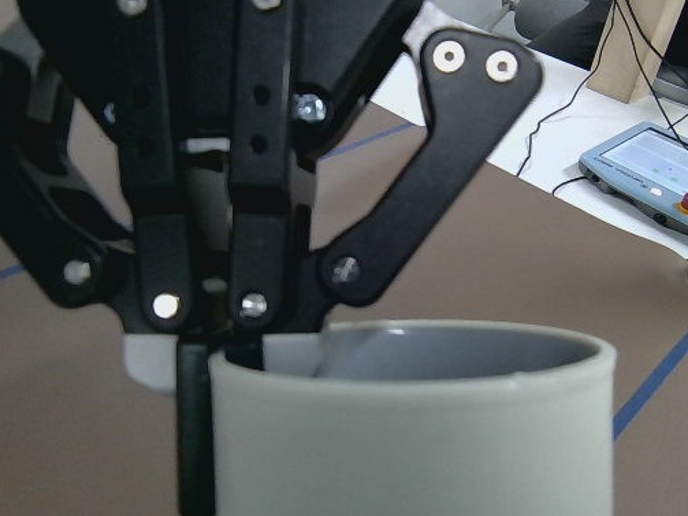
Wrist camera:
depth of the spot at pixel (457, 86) About 12.7 centimeters.
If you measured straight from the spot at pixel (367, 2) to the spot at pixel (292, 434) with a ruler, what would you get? Best guess: 8.2 centimeters.
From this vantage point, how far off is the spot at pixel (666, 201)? 82.7 centimeters.
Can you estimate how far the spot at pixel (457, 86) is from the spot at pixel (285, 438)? Looks like 7.5 centimeters.
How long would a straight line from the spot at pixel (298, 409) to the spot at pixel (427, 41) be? They're about 7.7 centimeters apart.
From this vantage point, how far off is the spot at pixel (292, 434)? I'd say 10.5 centimeters.
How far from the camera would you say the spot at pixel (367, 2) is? It's roughly 12.3 centimeters from the lens.
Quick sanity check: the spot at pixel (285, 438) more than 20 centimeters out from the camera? no
